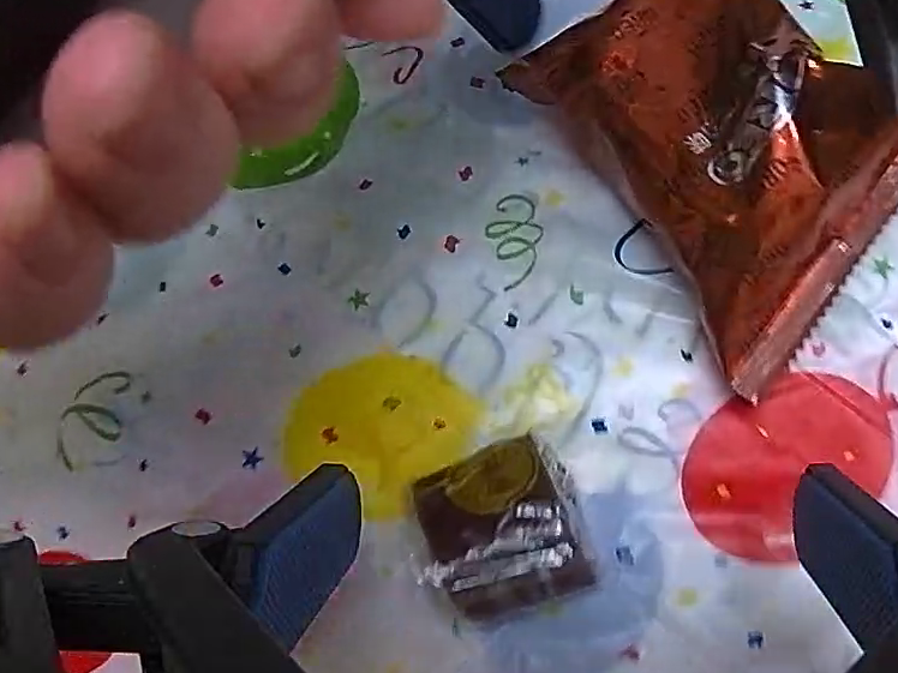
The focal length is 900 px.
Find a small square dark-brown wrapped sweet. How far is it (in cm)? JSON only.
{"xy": [503, 527], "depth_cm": 17.0}
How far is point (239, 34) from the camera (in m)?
0.076
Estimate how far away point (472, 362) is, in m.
0.210
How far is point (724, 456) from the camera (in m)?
0.198
